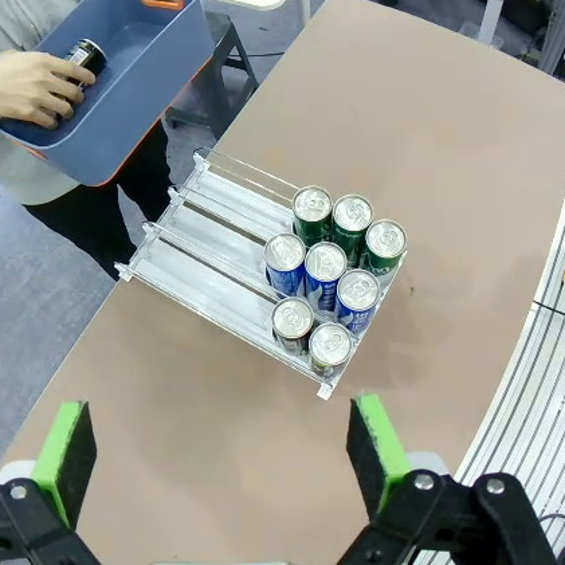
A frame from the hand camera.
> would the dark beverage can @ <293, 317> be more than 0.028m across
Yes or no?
yes
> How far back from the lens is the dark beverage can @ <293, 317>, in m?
approx. 0.575m
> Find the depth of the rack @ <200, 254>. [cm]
approx. 75.7cm
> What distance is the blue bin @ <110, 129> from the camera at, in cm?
approx. 53.3cm
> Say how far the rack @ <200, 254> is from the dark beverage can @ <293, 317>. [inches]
approx. 9.1in
